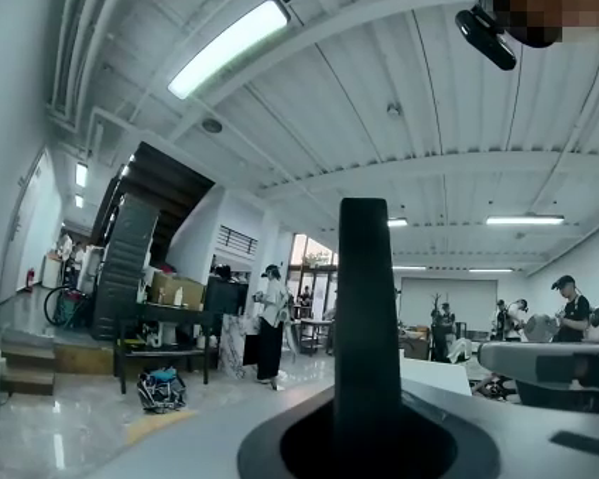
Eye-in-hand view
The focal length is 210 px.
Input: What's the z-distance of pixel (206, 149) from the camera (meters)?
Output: 2.863 meters
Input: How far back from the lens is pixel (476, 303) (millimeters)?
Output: 3584 millimeters
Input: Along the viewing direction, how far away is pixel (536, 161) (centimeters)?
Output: 131.5 centimeters
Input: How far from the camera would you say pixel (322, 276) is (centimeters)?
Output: 521.7 centimeters
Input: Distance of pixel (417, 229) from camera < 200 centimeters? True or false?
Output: false
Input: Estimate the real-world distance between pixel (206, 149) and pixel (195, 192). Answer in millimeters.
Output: 873 millimeters
